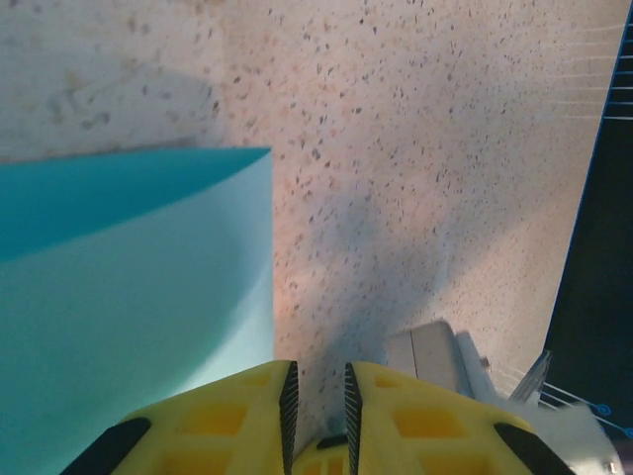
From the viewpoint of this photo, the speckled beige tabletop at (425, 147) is 19.9 centimeters away.
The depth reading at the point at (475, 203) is 26.2 centimeters.
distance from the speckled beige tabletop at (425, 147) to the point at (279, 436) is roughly 16.6 centimeters
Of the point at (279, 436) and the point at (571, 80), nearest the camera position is the point at (279, 436).
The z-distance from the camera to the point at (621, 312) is 52.5 centimeters.
